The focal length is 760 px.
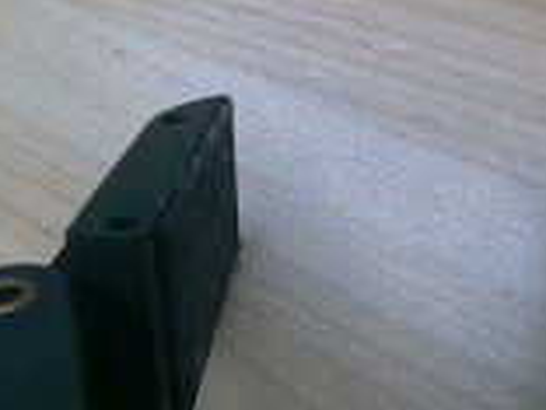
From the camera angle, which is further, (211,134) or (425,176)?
(425,176)

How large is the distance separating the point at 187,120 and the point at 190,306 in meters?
0.023

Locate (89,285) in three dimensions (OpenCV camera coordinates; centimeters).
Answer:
(-1.5, 0.7, 6.9)

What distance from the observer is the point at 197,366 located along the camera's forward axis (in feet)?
0.257

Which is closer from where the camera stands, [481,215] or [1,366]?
[1,366]

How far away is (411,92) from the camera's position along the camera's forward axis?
0.383 ft

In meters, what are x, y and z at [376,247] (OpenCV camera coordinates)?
(0.015, 0.006, 0.107)

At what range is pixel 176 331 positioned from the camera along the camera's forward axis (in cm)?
7.2

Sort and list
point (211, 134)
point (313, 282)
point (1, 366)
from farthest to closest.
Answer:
point (313, 282) > point (211, 134) > point (1, 366)

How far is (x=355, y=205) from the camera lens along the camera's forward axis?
0.110 metres

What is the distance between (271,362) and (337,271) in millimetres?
15

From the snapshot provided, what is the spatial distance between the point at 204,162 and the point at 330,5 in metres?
0.056

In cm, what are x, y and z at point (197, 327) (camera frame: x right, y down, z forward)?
(-0.7, 1.2, 7.9)

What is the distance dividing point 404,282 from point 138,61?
56 mm

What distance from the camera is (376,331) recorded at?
4.03 inches

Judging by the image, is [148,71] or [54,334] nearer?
[54,334]

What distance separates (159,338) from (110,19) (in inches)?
2.93

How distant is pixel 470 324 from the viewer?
10.1 cm

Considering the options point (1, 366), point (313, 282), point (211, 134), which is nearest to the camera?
point (1, 366)

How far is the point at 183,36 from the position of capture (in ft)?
0.411

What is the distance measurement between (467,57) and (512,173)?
21 millimetres

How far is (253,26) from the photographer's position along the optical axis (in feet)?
0.410

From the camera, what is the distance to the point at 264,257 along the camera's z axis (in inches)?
4.26
